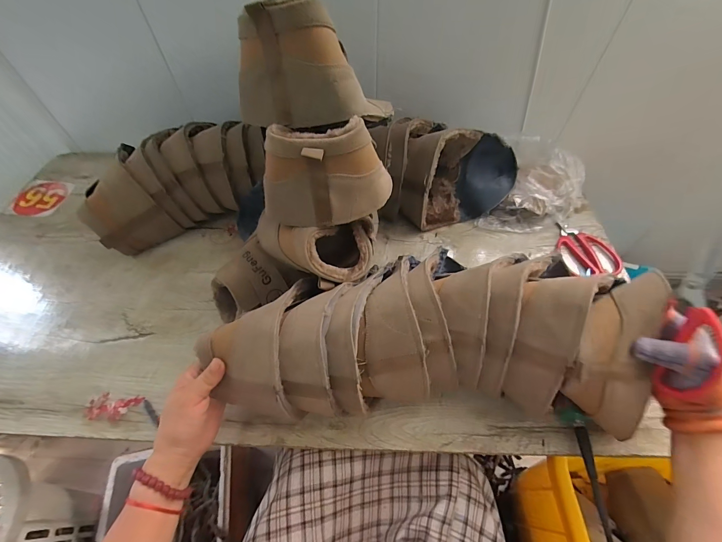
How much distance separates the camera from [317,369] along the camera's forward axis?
0.336m

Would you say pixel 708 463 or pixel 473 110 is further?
pixel 473 110

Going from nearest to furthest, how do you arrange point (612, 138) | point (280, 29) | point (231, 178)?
point (280, 29), point (231, 178), point (612, 138)

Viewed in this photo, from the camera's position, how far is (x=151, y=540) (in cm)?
31.1

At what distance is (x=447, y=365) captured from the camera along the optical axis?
362mm

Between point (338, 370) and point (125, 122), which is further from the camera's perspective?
point (125, 122)

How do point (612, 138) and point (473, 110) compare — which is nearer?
point (473, 110)

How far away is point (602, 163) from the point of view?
3.303 ft

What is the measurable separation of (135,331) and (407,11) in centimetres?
69.7

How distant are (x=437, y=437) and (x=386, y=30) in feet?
2.171

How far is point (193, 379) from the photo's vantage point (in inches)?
14.22

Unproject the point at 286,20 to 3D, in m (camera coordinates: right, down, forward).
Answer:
(-0.069, -0.234, 0.299)

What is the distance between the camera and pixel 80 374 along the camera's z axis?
46.6 cm

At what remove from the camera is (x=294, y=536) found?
0.370 m

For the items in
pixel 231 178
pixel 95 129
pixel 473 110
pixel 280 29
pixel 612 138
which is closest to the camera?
pixel 280 29

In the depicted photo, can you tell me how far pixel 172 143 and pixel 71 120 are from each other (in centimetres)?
46.7

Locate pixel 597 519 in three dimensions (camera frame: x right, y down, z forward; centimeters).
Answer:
(50.5, 53.3, 68.5)

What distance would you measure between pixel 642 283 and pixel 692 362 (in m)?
0.086

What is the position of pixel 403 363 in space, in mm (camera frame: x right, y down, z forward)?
(47, 101, 352)

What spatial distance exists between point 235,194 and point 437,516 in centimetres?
57.3

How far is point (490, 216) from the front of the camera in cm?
62.0

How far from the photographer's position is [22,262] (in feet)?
2.026

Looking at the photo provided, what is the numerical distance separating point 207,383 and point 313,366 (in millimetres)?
125
